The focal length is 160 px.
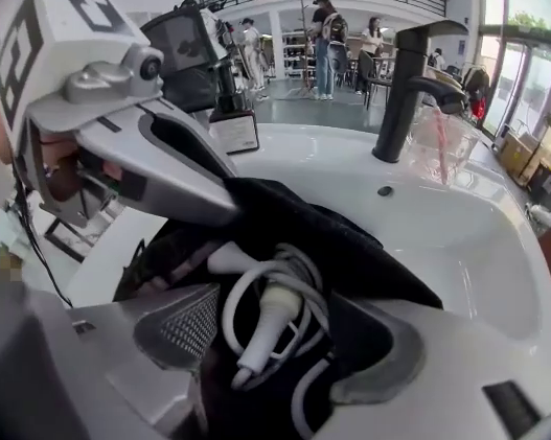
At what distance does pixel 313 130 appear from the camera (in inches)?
10.20

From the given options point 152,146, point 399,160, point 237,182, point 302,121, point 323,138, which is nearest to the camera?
point 152,146

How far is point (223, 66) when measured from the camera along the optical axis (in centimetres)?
15.0

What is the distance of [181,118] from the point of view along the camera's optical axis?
9.4 cm

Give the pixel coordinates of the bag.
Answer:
(358, 252)

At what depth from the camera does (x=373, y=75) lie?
143.3cm

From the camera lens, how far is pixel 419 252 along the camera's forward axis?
0.222m

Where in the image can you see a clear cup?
(441, 146)

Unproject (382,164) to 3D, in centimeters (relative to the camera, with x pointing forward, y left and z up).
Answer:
(19.8, -15.6, 7.9)

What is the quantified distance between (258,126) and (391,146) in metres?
0.239

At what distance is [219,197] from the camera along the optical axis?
8.4cm

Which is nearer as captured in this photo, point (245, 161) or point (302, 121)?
point (245, 161)

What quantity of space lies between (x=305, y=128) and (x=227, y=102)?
5.81 inches

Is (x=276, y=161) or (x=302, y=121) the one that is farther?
(x=302, y=121)

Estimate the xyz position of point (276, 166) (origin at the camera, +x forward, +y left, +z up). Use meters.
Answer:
(0.227, -0.002, 0.079)

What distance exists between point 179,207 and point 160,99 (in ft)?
0.304

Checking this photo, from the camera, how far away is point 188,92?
0.724 meters

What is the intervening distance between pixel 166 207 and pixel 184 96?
3.711 ft

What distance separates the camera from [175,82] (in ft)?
2.199
